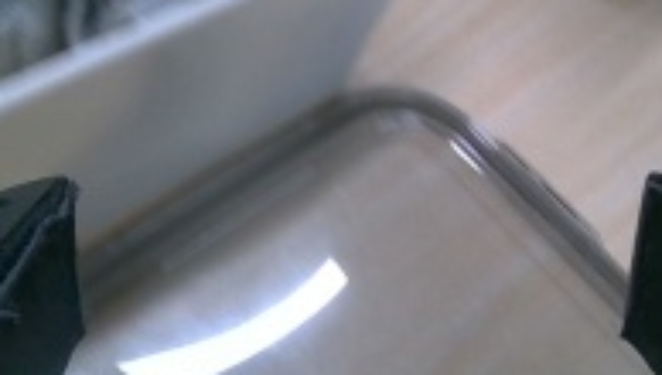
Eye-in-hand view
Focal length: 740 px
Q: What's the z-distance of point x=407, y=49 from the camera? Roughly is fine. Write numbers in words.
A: two hundred thirty-six millimetres
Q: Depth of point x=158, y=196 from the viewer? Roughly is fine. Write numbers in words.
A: one hundred eighty-three millimetres
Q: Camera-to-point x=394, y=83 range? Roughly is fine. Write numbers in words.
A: two hundred twenty-seven millimetres
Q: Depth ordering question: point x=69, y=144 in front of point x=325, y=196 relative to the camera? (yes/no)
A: yes
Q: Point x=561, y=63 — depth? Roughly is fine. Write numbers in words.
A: two hundred fifty-one millimetres
